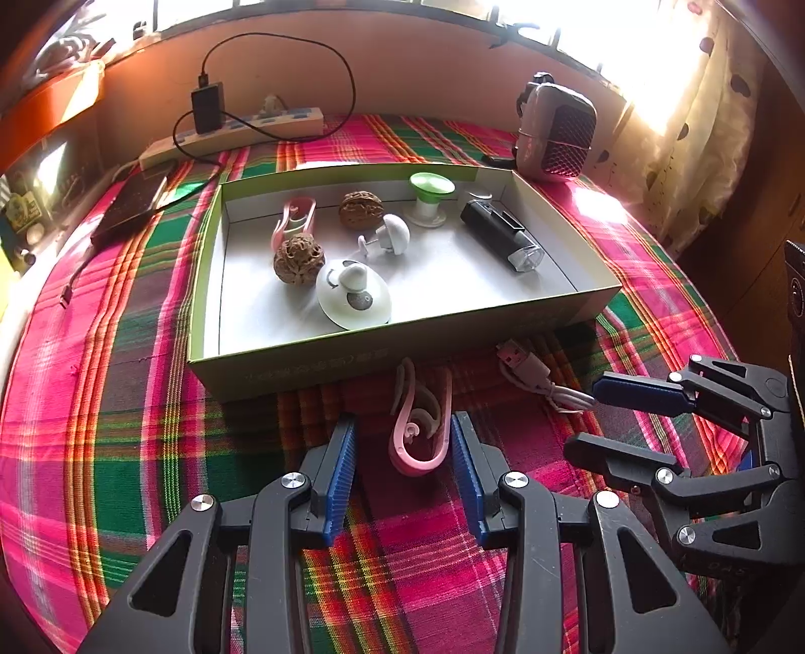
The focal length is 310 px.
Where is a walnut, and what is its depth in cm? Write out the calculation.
Location: (300, 257)
Endpoints: (286, 283), (311, 235)
Size in the image = sqrt((311 - 286)^2 + (283 - 235)^2) = 54 px
Actual size ≈ 2.8 cm
Depth = focal length * actual size / size in the image = 310 * 2.8 / 54 = 16.1 cm
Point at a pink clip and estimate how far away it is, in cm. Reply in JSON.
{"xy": [415, 418], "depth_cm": 13.1}
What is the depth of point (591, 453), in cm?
10.7
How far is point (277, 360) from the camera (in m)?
0.111
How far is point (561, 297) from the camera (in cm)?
14.5
